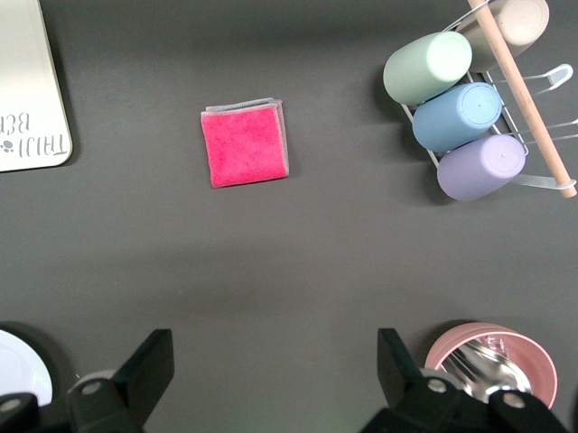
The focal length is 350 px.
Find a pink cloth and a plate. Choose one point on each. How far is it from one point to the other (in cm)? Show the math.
Pink cloth: at (244, 133), depth ≈ 53.3 cm
Plate: at (24, 372), depth ≈ 60.7 cm
Offset across the image ≈ 56.3 cm
Depth offset = 60.7 - 53.3 = 7.4 cm
Total distance = sqrt(offset across the image^2 + depth offset^2) = sqrt(56.3^2 + 7.4^2) = 56.8 cm
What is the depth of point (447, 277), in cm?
58.9
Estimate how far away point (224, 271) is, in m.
0.593
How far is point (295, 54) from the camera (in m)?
0.528
